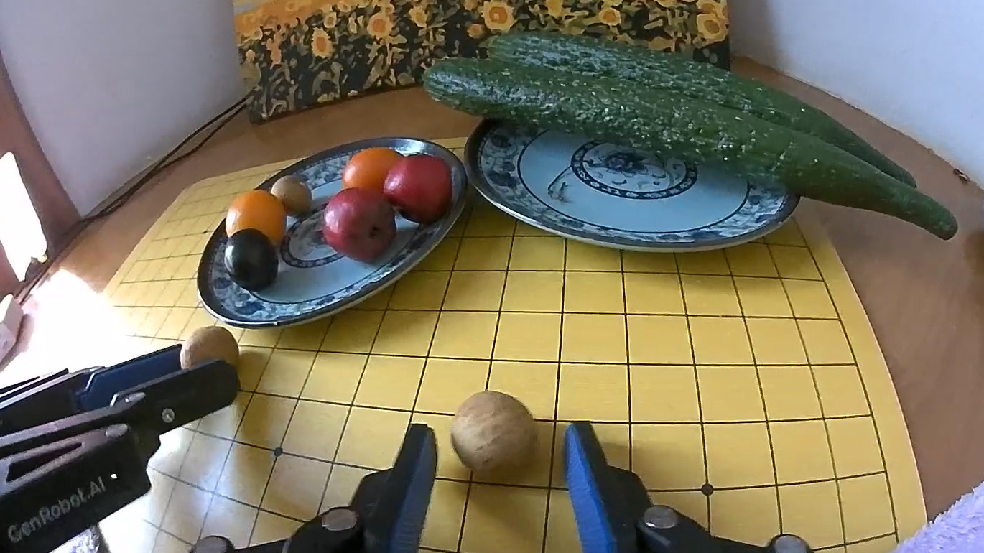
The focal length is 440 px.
Would the camera flash's light be stronger by the time it reached the round tan speckled fruit at x=495, y=430 than at the red apple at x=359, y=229?
Yes

If a function returns true when its first argument is nearer the camera, does `check(the red apple, the round tan speckled fruit at x=495, y=430)` return true?
No

